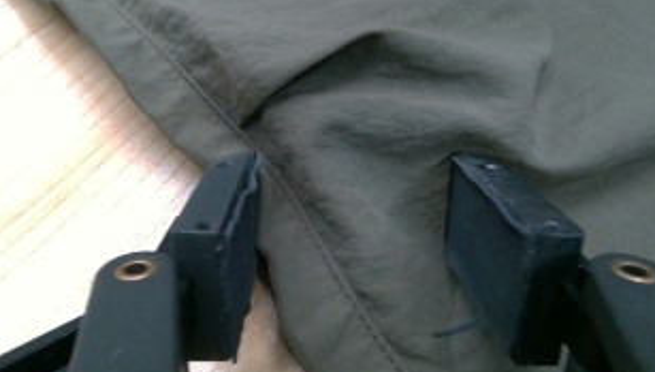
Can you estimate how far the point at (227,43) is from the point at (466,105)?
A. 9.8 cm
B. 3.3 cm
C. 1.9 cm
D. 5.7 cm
D.
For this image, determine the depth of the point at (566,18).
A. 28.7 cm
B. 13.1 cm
B.
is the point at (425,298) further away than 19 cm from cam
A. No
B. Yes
A.
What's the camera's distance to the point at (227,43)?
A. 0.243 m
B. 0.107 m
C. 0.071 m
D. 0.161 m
B.
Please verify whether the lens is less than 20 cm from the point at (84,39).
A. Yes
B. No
A.
